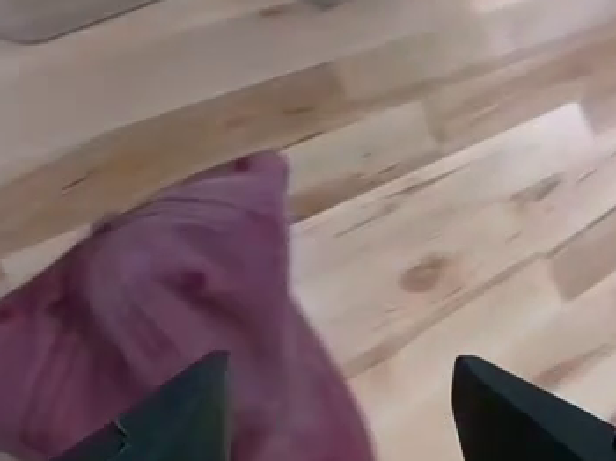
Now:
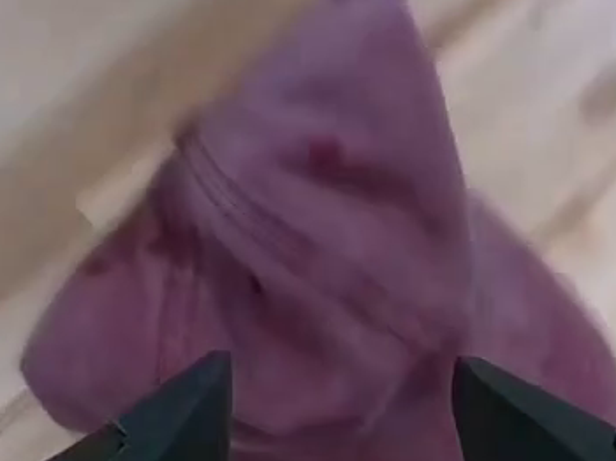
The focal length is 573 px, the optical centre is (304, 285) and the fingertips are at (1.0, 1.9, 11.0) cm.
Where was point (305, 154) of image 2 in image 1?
[179, 279]
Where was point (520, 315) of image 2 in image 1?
[311, 424]
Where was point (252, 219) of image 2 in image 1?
[130, 314]
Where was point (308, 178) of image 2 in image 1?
[178, 296]
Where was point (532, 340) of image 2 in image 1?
[316, 444]
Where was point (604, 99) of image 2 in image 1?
[423, 276]
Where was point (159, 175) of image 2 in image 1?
[72, 252]
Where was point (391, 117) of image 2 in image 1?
[247, 266]
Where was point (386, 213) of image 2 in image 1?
[227, 333]
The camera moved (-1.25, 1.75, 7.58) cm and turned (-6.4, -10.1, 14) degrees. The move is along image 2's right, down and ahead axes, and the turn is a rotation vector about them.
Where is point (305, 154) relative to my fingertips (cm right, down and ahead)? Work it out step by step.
Same point in image 1: (179, 279)
Lens distortion: small
Corrected for the turn = (179, 279) rotated by (6.4, 10.1, -14) degrees = (275, 234)
Shift in y = 234 − 154 = 80 px
Pixels from centre = 234 − 285 = -51 px
Depth = (focal length × move down − pixels from centre × move ahead) ÷ shift = (573 × 1.75 − (-51) × 7.58) ÷ 80 = (1002.75 − (-386.58)) ÷ 80 = 1389.33 ÷ 80 = 17.4 cm
Right of the camera = (x − centre x) × depth ÷ focal length = (305 − 304) × 17.4 ÷ 573 = 0.0 cm
Down from the camera = (y − centre y) × depth ÷ focal length = (154 − 285) × 17.4 ÷ 573 = -4.0 cm
From the fingertips = (right, down, depth) − fingertips = (0.0, -4.0, 17.4) − (1.0, 1.9, 11.0) = (-1.0, -5.9, 6.4) cm
Between the fingers? no
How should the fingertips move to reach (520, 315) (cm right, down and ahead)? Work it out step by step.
Same point in image 1: (311, 424)
Lens distortion: small
Corrected for the turn = (311, 424) rotated by (6.4, 10.1, -14) degrees = (437, 342)
Shift in x = 437 − 520 = -83 px
Pixels from centre = 437 − 304 = 133 px
Depth = (focal length × move right − pixels from centre × move ahead) ÷ shift = (573 × (-1.25) − 133 × 7.58) ÷ (-83) = (-716.25 − 1008.14) ÷ (-83) = -1724.39 ÷ (-83) = 20.8 cm
Right of the camera = (x − centre x) × depth ÷ focal length = (520 − 304) × 20.8 ÷ 573 = 7.8 cm
Down from the camera = (y − centre y) × depth ÷ focal length = (315 − 285) × 20.8 ÷ 573 = 1.1 cm
From the fingertips = (right, down, depth) − fingertips = (7.8, 1.1, 20.8) − (1.0, 1.9, 11.0) = (6.8, -0.8, 9.8) cm
Between the fingers? no
